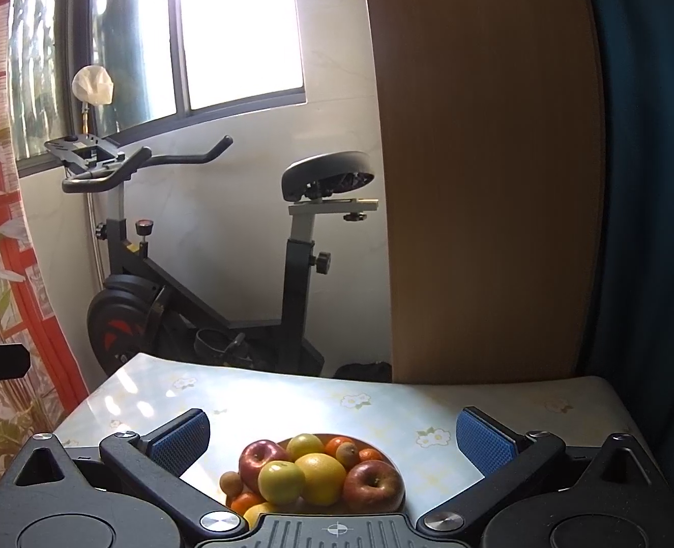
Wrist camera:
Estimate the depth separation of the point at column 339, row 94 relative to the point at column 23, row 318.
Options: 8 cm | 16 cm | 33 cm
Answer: 33 cm
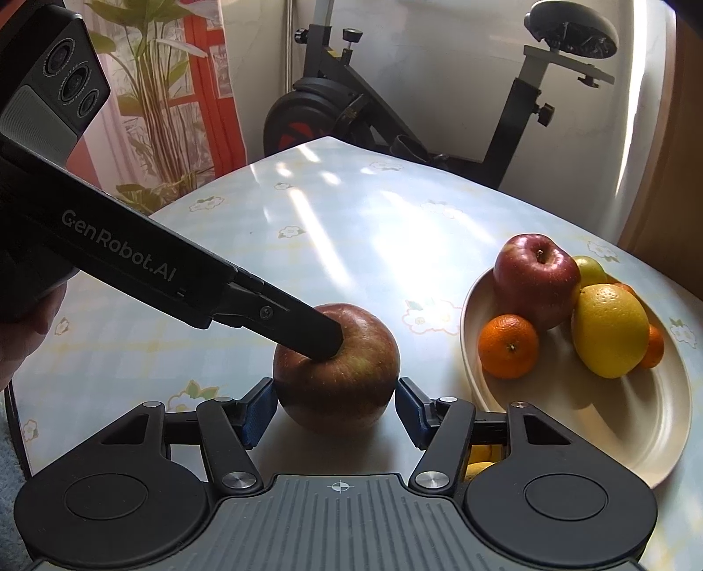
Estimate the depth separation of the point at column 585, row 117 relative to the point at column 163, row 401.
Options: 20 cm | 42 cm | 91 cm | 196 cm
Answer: 42 cm
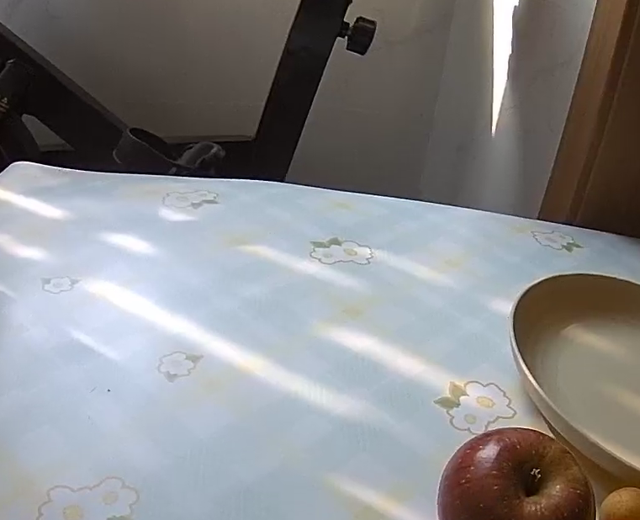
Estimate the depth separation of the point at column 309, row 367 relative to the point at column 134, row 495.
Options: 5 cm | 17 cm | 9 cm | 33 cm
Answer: 9 cm
